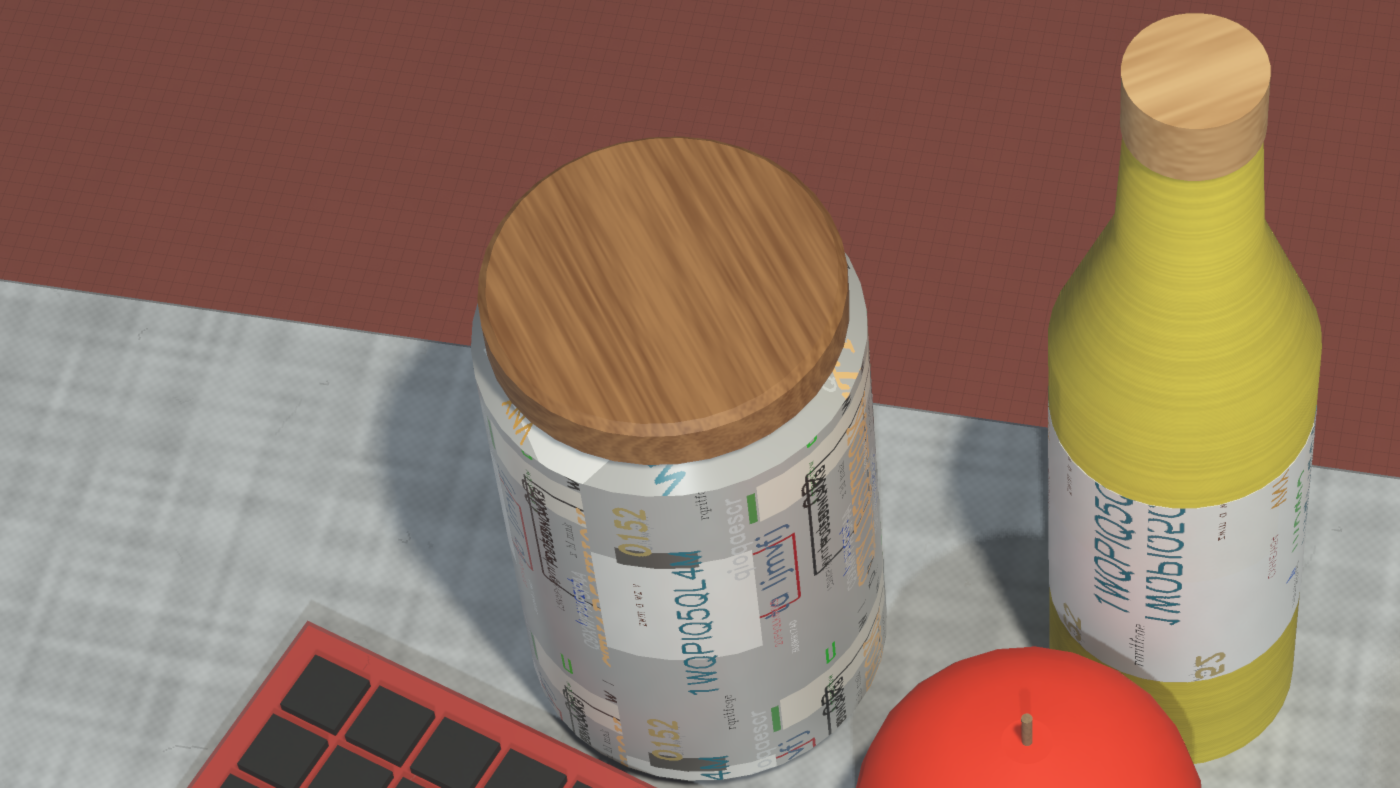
what depth is the spot at (1353, 536) at
Roughly is fine.
Approximately 104 cm
what depth is the bottle located at (1185, 402) at
Roughly is fine.
Approximately 88 cm
what depth is the jar located at (685, 454) at
Roughly is fine.
Approximately 89 cm
what depth is the spot at (545, 285) at
Roughly is fine.
Approximately 91 cm
what depth is the spot at (431, 308) at
Roughly is fine.
Approximately 214 cm
what depth is the spot at (770, 407) at
Roughly is fine.
Approximately 89 cm
